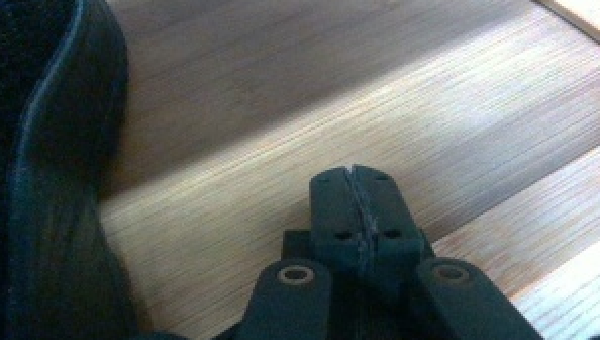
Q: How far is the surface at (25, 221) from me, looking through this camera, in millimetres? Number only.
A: 77
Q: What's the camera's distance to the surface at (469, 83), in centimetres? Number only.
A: 14.1
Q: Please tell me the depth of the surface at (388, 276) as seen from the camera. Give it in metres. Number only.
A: 0.077
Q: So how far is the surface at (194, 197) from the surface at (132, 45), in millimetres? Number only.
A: 76
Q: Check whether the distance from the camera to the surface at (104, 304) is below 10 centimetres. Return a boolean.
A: true
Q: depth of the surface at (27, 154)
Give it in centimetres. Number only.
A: 8.6
